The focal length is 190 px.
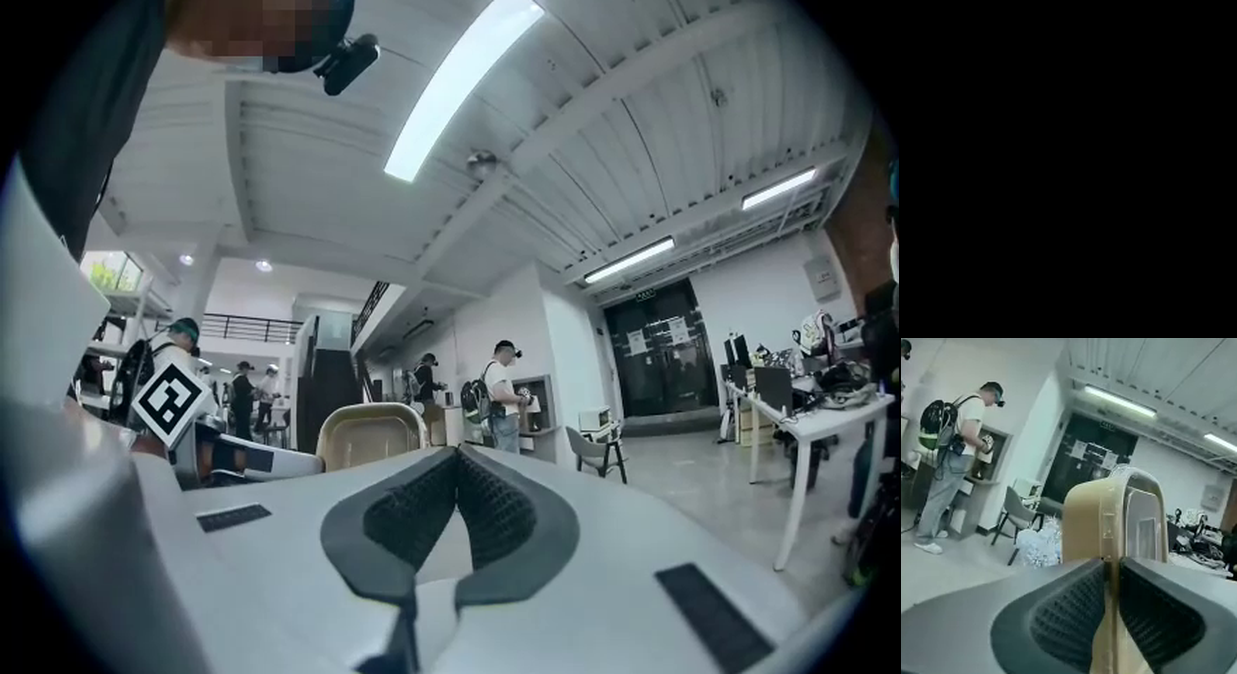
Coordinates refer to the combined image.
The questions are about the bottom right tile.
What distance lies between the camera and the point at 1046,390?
259.8cm

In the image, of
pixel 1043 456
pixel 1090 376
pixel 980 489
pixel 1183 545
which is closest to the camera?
pixel 1183 545

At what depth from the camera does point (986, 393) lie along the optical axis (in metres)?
1.805

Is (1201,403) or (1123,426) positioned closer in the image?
(1201,403)

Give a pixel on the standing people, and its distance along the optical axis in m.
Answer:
(951,464), 1.768 m

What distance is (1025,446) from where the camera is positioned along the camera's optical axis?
2.830 m

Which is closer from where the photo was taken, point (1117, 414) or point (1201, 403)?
point (1201, 403)

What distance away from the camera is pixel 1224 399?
7.156 ft

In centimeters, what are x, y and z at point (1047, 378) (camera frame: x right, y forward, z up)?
(-36.7, 243.3, 176.3)

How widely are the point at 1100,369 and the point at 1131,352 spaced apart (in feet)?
2.843

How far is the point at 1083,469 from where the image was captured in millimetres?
5021

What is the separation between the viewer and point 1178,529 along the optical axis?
1670mm

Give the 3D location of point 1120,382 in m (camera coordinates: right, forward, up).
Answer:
(0.883, 3.079, 2.277)

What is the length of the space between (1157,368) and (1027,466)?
262.4 centimetres

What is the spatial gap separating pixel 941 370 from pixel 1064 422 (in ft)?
9.760

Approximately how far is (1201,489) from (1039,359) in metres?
5.092

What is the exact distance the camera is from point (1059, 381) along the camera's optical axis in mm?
2952

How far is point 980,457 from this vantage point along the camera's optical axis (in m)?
2.166
